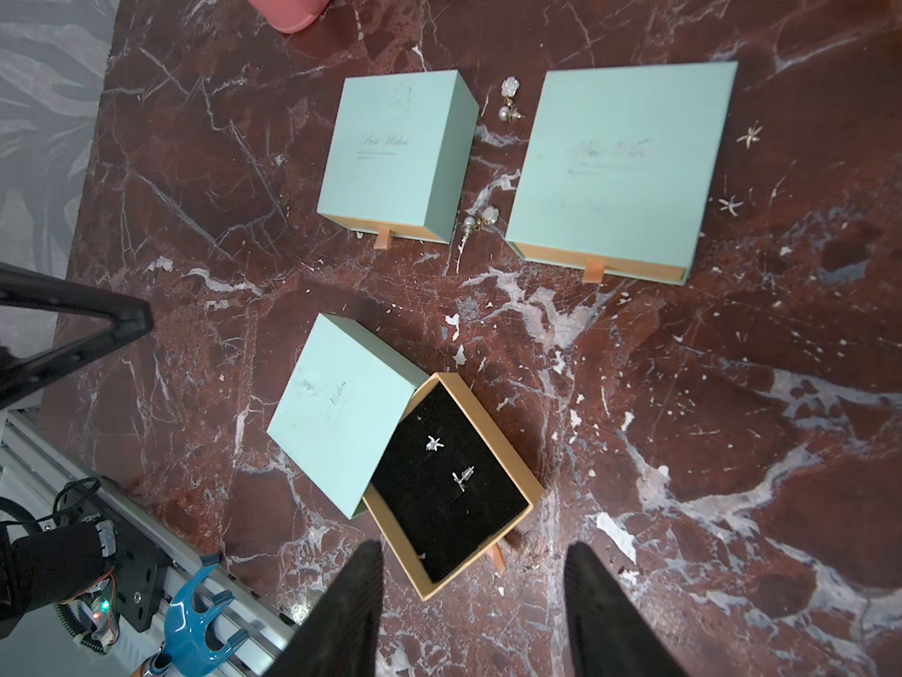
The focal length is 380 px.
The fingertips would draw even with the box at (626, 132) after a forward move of 5.9in.
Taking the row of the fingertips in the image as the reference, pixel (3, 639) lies below it.
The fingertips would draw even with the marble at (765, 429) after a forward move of 3.4in.
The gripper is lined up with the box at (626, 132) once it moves 3.0in to the right and 3.5in up.
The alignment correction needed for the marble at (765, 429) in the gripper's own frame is 5.7in to the right and 1.2in down.
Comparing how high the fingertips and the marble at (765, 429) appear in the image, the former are lower.
